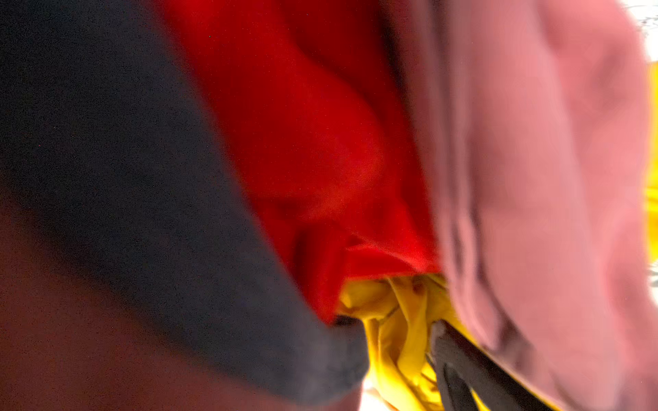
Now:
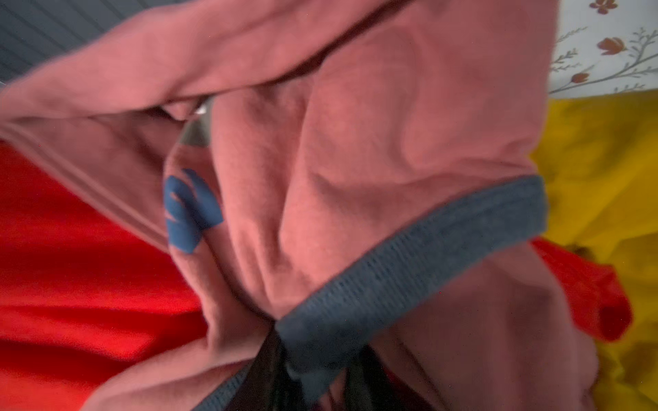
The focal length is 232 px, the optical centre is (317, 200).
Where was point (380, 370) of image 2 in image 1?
moved
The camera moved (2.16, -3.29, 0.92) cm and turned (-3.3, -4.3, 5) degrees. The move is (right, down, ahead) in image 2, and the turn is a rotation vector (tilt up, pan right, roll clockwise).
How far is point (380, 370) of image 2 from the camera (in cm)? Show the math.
Match in image 1: it moved, so can't triangulate
Depth ≈ 6.8 cm
